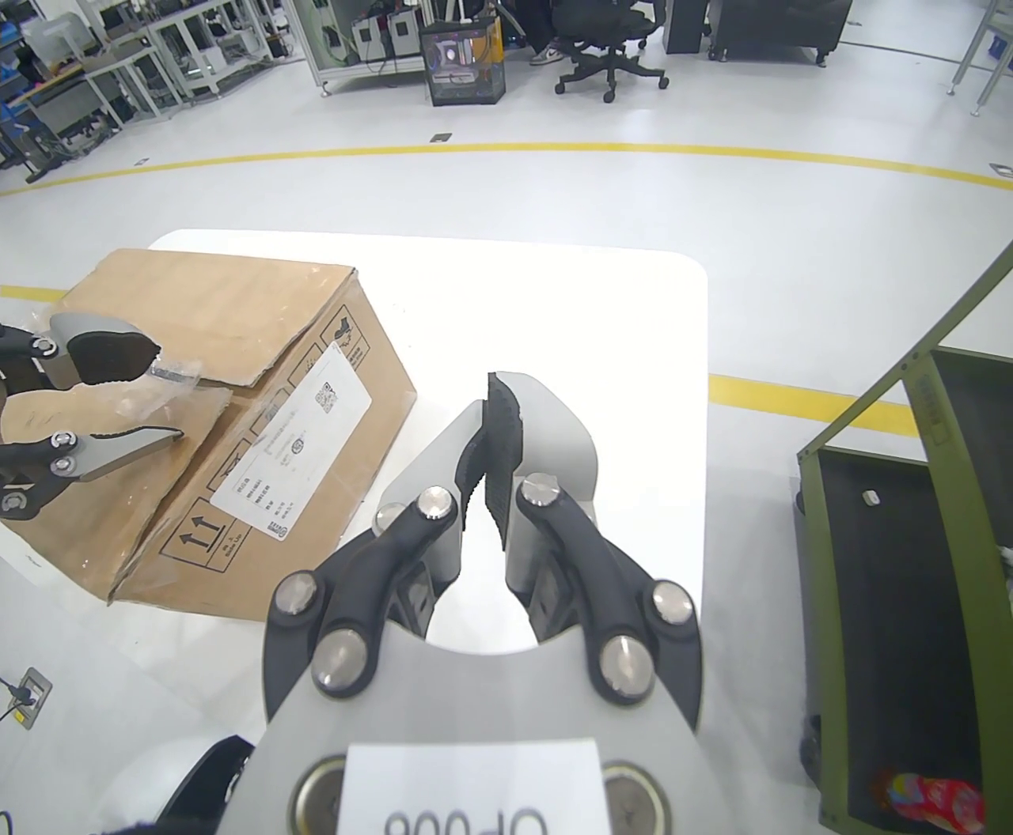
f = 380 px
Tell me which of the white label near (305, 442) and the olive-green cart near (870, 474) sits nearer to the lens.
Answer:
white label
